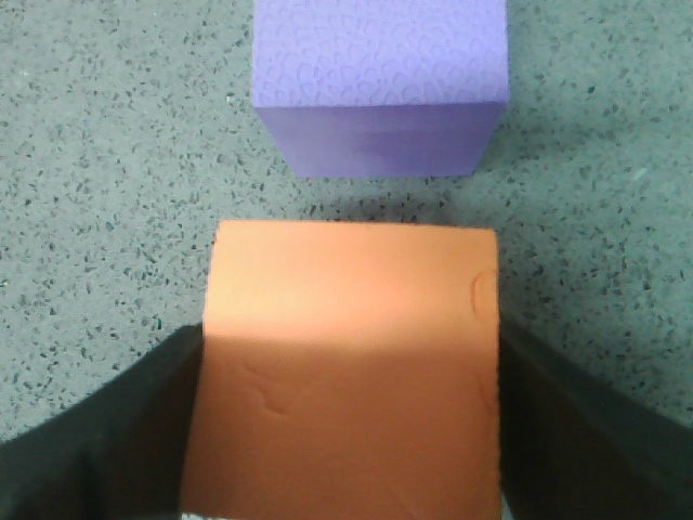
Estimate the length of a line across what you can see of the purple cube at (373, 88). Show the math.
True size ≈ 6.0 cm
Opposite edges: (253, 88), (508, 88)
Size in the image = 508 - 253 = 255 px
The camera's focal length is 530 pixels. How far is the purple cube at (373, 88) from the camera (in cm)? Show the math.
Distance from the camera = focal length × true size / size in the image = 530 × 6.0 / 255 = 12.5 cm
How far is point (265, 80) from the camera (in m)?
0.13
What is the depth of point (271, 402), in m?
0.10
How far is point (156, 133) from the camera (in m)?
0.20
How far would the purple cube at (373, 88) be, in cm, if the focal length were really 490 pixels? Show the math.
Distance from the camera = focal length × true size / size in the image = 490 × 6.0 / 255 = 11.5 cm
